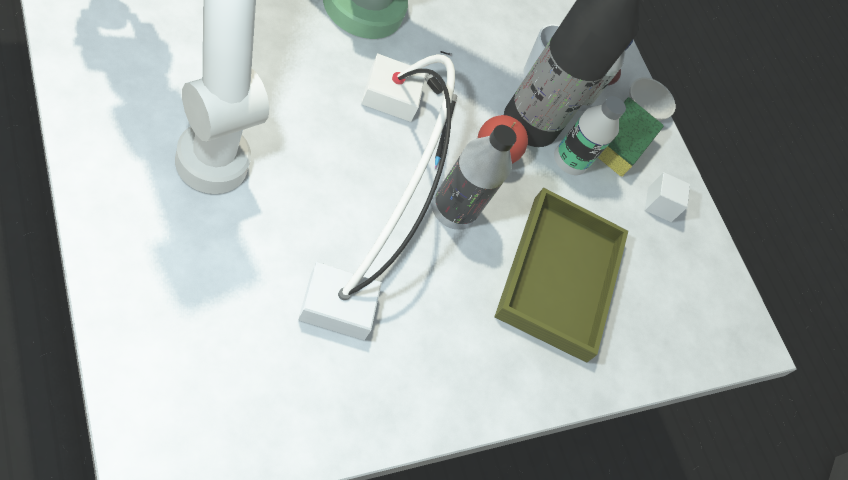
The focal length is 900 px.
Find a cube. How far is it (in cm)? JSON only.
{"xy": [667, 197], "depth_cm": 128.1}
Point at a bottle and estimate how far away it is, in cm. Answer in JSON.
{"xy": [474, 179], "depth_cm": 109.3}
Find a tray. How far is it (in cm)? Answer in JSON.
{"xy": [563, 276], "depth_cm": 120.4}
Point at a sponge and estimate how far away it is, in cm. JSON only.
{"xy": [630, 138], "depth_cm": 132.4}
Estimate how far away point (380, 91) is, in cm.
121.1
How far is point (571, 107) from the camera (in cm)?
123.0
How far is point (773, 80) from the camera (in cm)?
260.8
